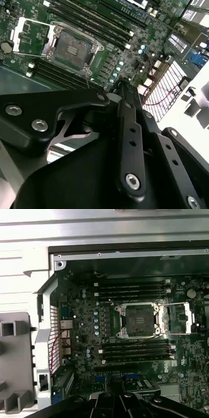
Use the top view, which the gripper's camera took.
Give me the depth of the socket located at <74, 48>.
340 mm
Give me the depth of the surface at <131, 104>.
131 mm
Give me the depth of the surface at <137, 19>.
305 mm
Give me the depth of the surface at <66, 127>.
104 mm
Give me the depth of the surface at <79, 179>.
66 mm
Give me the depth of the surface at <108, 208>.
61 mm
